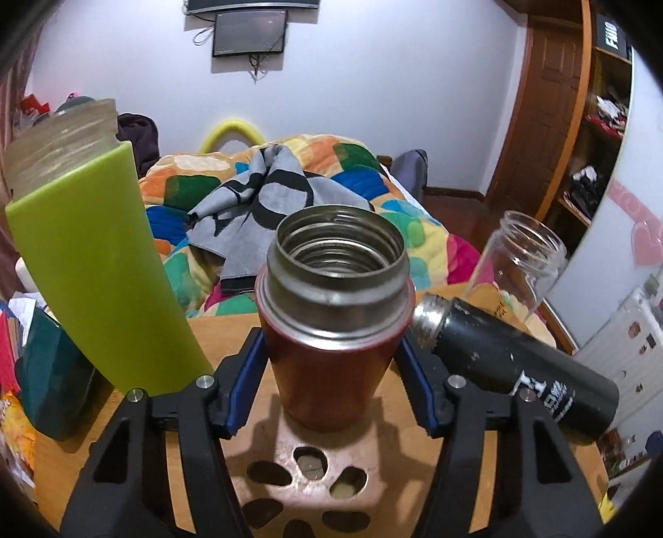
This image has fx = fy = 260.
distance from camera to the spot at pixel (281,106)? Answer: Around 1.288m.
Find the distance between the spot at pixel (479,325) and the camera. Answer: About 0.142m.
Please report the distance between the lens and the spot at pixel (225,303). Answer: The camera is 0.292m from the spot at pixel (225,303).
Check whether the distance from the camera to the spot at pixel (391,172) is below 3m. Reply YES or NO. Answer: YES
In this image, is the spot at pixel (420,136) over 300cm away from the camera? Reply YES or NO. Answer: NO
